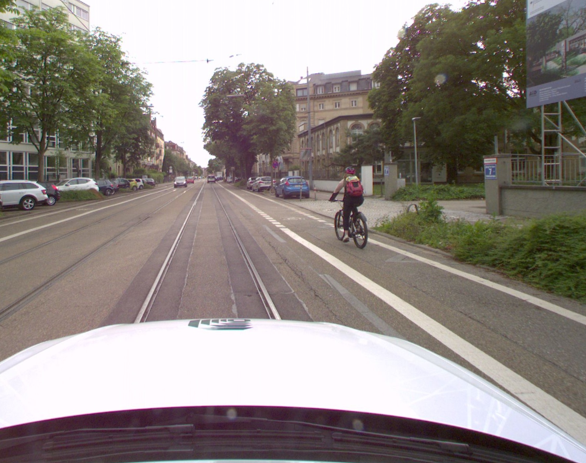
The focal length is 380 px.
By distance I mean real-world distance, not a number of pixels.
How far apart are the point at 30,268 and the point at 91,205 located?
1557 cm

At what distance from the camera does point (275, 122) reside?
3236 centimetres

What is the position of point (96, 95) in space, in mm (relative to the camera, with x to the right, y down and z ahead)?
(-12755, -8646, 22070)

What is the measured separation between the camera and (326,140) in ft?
167

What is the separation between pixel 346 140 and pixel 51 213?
115 ft

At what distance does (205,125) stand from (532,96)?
43342 mm

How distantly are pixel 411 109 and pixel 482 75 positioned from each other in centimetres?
674

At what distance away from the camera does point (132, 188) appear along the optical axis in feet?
139

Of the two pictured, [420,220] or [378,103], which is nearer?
[420,220]

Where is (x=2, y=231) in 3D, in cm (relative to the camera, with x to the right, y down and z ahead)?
(-857, 11, 994)

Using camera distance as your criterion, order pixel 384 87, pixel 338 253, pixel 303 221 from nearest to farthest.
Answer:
1. pixel 338 253
2. pixel 303 221
3. pixel 384 87

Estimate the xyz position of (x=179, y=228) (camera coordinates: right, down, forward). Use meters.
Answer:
(-3.34, -0.06, 10.80)

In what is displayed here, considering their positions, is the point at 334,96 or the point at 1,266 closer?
the point at 1,266

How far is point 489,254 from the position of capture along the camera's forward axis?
7.64m

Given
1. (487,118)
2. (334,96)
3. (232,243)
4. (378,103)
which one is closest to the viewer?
(232,243)

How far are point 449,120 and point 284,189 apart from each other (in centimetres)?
1237

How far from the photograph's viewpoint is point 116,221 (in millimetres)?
12045

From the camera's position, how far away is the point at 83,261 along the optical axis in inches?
250

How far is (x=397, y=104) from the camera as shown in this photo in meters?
34.3

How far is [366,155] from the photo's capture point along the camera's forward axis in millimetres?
37507

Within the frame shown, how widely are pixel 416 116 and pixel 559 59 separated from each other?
17.6 metres

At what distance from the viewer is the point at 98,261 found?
644 cm

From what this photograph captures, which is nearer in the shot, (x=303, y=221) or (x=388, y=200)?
(x=303, y=221)
